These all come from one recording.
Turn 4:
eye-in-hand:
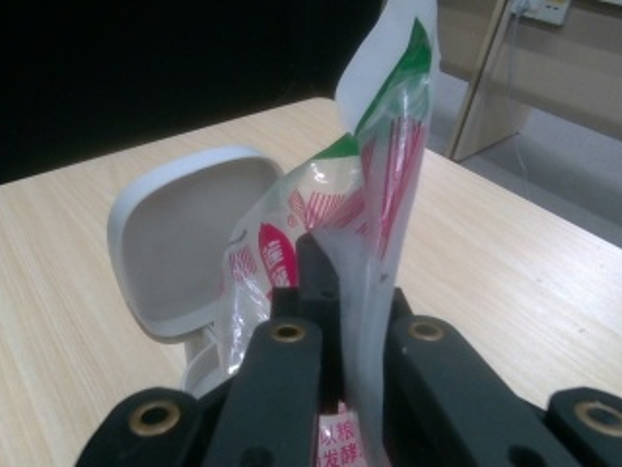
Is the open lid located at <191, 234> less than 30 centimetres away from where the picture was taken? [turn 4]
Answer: Yes.
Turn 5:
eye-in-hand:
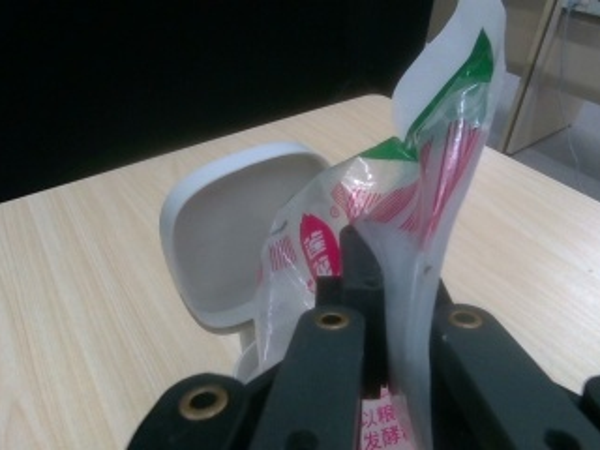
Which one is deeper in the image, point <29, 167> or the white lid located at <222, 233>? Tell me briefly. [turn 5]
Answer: Point <29, 167>, by depth.
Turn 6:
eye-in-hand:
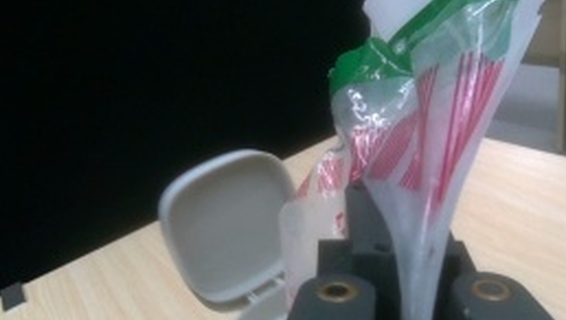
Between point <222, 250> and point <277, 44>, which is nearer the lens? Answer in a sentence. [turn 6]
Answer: The closer one is point <222, 250>.
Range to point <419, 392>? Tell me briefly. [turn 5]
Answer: Around 6.9 centimetres.
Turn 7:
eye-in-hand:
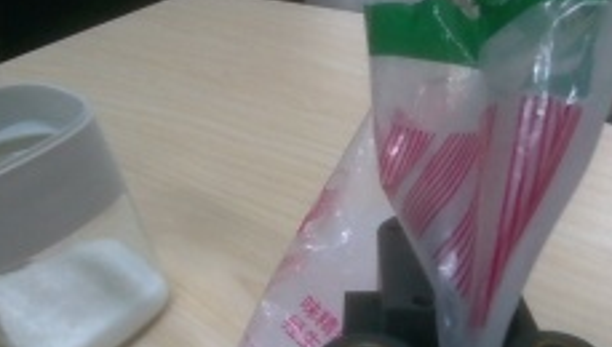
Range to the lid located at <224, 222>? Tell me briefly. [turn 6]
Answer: About 25.7 centimetres from the camera.
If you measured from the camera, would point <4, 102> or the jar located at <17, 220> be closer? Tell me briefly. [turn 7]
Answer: The jar located at <17, 220>, it seems.
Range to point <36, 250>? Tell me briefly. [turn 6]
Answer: Somewhere near 62.4 centimetres.
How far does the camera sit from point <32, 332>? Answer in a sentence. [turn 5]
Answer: Its depth is about 31.0 centimetres.
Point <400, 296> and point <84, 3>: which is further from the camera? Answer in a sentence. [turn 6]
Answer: It would be point <84, 3>.
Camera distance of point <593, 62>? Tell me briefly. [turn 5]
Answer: Estimated at 134.6 centimetres.
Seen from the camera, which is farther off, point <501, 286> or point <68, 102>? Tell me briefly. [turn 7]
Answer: point <68, 102>
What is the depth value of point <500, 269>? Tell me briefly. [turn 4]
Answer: Maybe 39.0 centimetres.
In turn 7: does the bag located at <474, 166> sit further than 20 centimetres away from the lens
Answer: No.
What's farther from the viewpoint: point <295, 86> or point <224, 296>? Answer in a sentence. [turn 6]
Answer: That would be point <295, 86>.
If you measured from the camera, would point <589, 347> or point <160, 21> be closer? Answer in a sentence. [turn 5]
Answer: Point <589, 347> is closer.
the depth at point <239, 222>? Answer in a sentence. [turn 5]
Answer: It's about 16.0 centimetres away.
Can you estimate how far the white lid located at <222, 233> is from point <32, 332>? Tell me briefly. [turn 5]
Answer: Roughly 23.5 centimetres.
